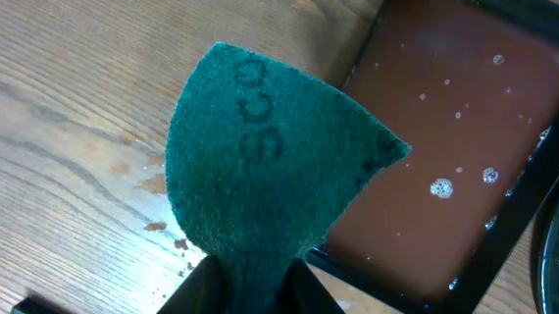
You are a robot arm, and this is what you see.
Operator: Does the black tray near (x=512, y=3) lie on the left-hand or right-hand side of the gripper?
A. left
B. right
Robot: B
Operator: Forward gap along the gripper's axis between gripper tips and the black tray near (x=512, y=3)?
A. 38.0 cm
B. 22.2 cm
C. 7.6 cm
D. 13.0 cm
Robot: B
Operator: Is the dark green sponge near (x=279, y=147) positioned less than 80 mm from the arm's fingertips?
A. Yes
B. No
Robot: A
